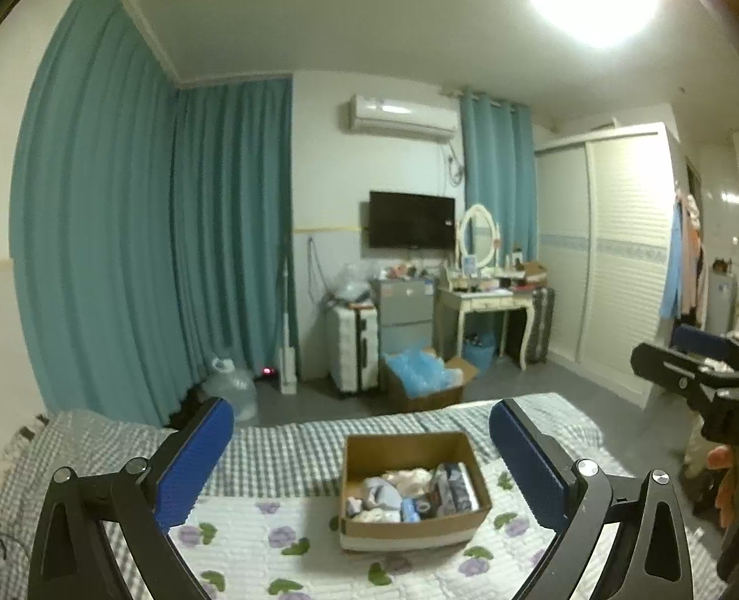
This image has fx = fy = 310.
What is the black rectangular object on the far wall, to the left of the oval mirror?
A flat-screen television
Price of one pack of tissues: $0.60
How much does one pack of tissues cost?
$0.60
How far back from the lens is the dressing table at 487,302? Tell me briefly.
Maybe 217cm.
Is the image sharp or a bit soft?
A bit soft and grainy
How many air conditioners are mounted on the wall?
There is one air conditioner.
